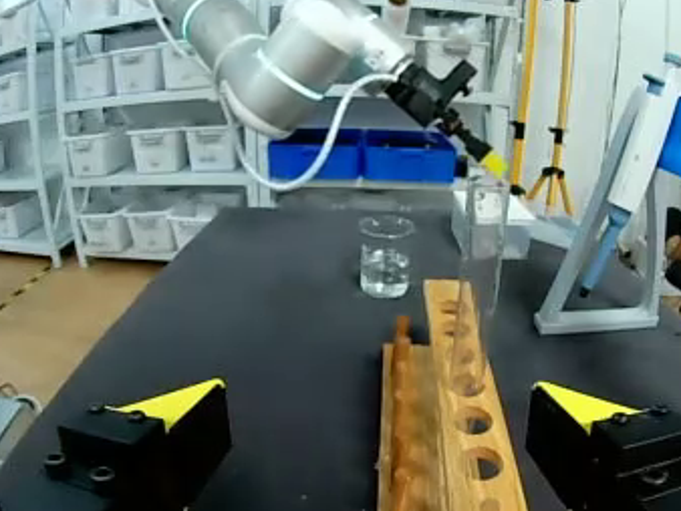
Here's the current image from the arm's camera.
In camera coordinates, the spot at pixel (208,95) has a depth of 1806 mm.
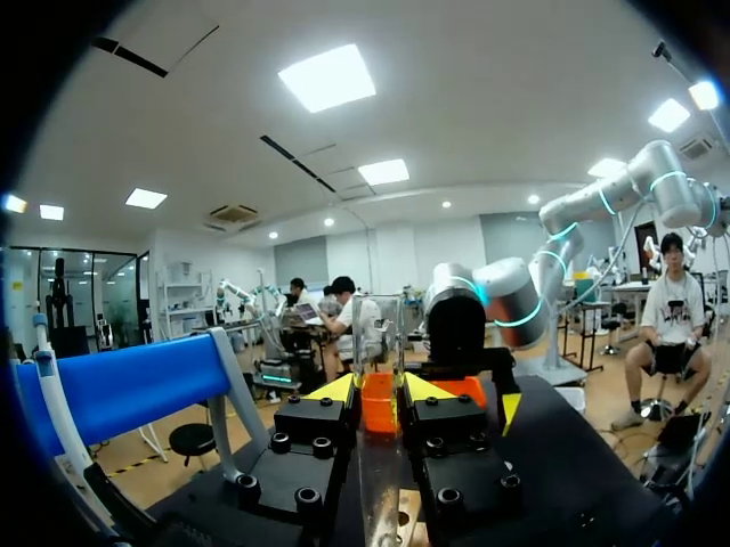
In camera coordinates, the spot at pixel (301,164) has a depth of 2549 mm.
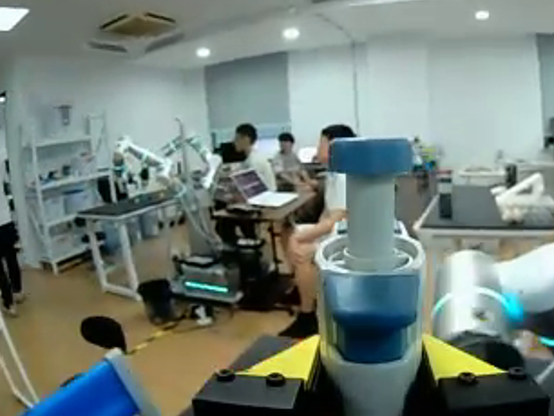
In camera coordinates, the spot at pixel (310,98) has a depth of 5606 mm.
